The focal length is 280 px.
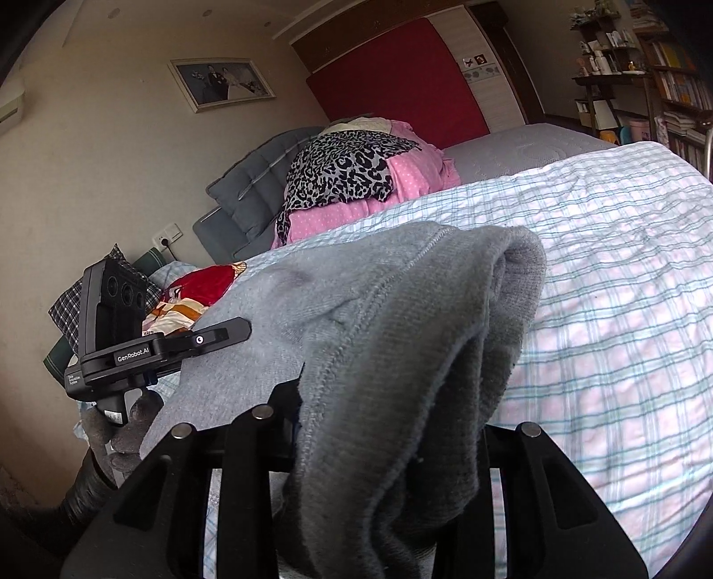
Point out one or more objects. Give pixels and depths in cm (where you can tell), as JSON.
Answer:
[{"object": "grey cushion", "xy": [254, 186], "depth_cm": 149.9}, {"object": "plaid sheet", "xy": [624, 275]}, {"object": "pants", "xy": [383, 338]}, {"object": "pink dotted quilt", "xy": [415, 177], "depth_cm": 94.0}, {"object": "leopard-print cloth", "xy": [343, 169], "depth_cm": 97.9}]

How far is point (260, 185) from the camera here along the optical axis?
1.55 metres

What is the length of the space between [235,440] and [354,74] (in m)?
3.79

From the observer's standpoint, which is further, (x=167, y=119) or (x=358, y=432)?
(x=167, y=119)

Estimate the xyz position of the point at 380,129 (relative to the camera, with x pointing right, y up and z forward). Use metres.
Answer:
(0.191, 1.151, 1.698)

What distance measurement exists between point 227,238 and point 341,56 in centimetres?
296.4

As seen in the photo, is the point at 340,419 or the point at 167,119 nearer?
the point at 340,419

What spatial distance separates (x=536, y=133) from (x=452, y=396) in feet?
7.26

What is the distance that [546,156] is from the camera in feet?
3.27

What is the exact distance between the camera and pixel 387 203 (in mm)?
993

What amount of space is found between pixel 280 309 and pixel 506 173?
131.5 centimetres

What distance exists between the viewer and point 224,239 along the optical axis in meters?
1.42

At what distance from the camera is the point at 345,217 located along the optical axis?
40.88 inches

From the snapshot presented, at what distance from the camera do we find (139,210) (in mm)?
1072

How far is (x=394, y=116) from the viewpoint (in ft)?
9.36

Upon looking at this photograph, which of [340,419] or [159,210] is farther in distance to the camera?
[159,210]

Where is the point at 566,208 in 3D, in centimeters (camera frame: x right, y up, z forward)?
(33.3, 13.1, 31.8)

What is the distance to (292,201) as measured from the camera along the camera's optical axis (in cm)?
111.7
